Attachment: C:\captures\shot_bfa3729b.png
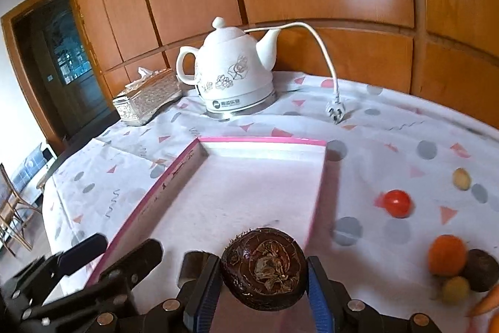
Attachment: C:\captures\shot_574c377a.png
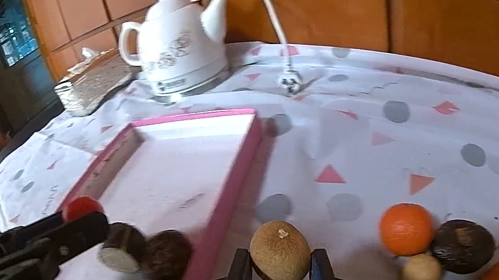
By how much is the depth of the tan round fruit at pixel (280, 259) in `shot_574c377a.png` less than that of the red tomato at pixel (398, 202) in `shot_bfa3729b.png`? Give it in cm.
8.6
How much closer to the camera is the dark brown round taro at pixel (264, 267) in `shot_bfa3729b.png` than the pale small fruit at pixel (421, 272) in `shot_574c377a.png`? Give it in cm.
4.7
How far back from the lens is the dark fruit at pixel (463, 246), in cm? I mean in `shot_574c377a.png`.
15.2
